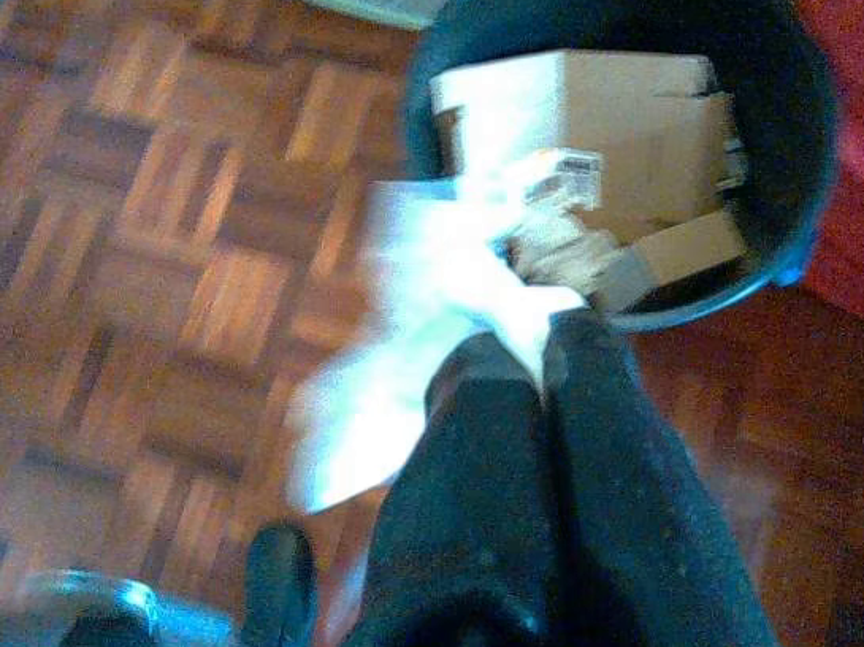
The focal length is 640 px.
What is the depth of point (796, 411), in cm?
67.5
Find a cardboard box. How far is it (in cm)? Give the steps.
Location: (671, 256)
Opposite edges: (596, 290), (736, 227)
Span in pixels = √((736 - 596)² + (290 - 227)²) = 154 px
Physical span ≈ 12.0 cm
Depth = focal length × physical span / span in pixels = 640 × 12.0 / 154 = 49.9 cm
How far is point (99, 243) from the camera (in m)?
0.764
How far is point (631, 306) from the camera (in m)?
0.512
